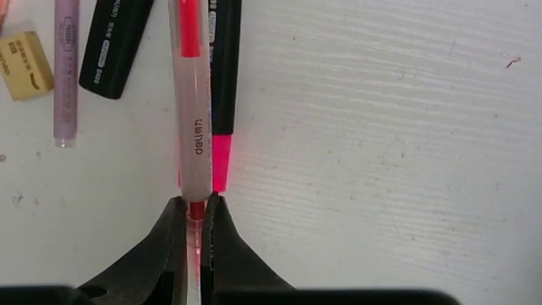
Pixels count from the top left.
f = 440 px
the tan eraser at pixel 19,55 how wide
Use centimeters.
Probably around 2.4 cm.
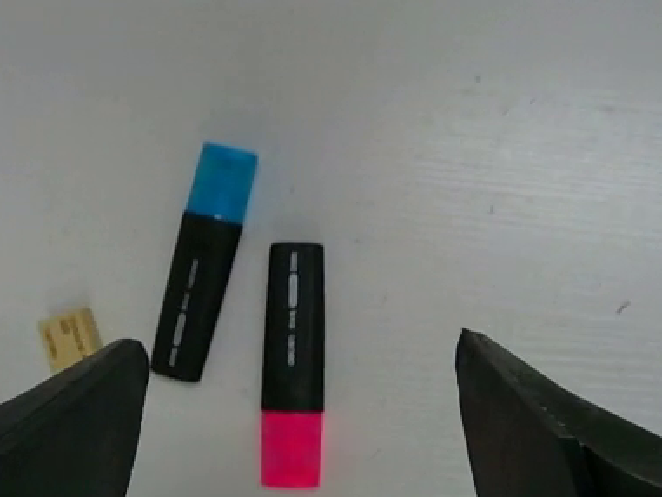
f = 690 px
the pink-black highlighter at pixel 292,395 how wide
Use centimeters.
Probably around 2.6 cm.
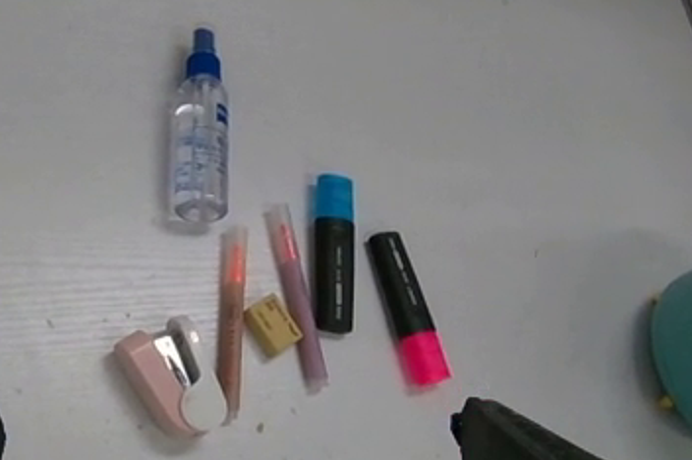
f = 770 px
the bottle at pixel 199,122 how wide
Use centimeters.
Probably around 3.4 cm.
